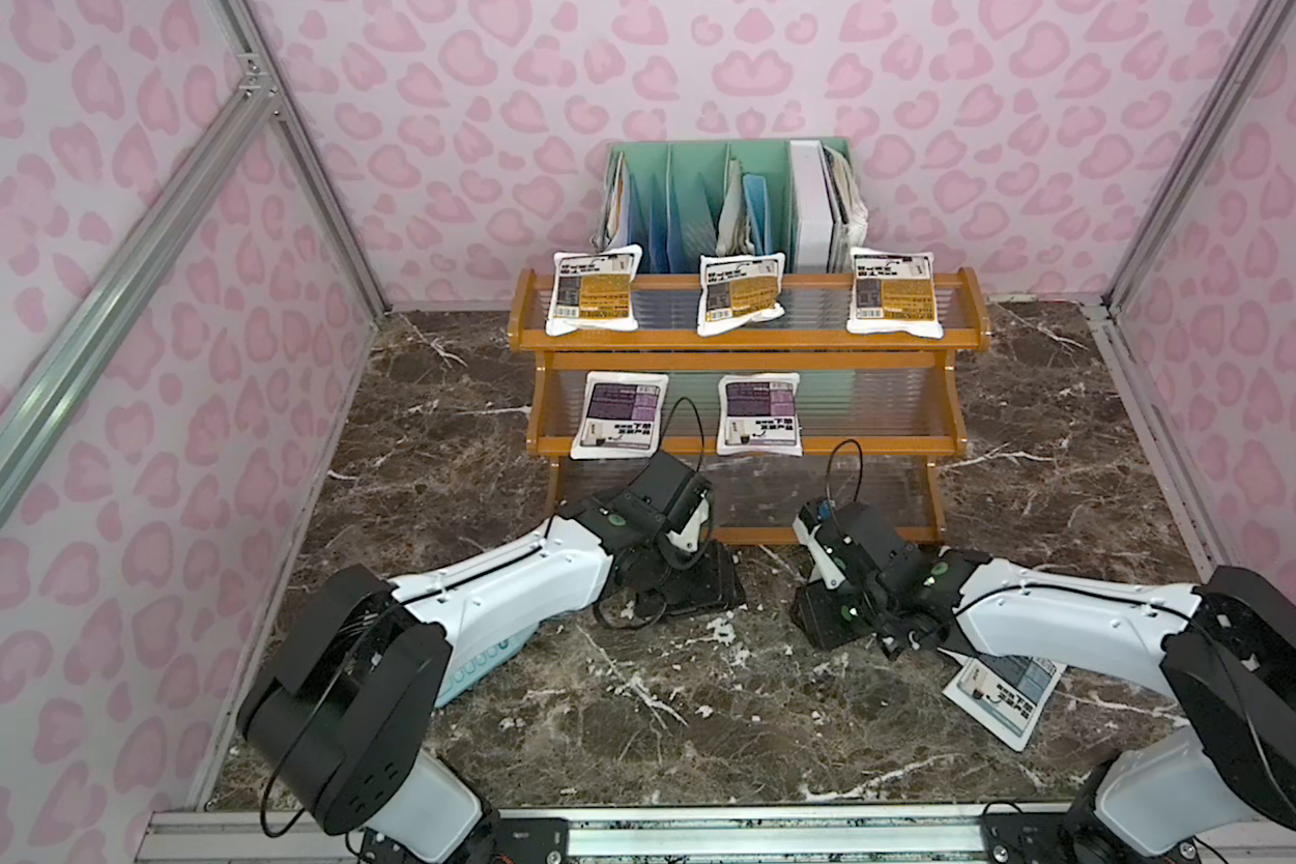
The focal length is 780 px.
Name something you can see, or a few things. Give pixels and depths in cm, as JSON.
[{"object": "green file organizer", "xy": [801, 200], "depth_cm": 97.6}]
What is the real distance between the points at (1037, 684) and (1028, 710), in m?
0.030
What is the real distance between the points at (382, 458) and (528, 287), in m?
0.396
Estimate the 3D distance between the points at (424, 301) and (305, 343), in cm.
22.2
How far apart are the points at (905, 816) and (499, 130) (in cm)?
95.1
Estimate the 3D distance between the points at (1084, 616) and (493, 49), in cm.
88.3
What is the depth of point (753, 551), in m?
0.965
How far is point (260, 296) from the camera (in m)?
0.989
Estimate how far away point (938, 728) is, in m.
0.830
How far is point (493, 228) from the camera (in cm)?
117.2
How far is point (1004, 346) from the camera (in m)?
1.183
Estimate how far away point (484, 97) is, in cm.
101.3
